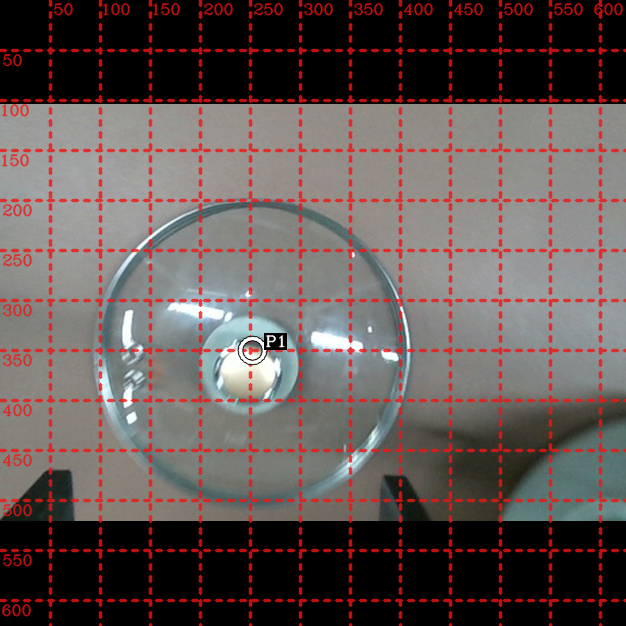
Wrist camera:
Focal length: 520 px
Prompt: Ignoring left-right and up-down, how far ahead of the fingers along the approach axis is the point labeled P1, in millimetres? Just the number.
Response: 205

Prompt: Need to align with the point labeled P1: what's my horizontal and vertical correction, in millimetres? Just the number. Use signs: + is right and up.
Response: [5, 13]

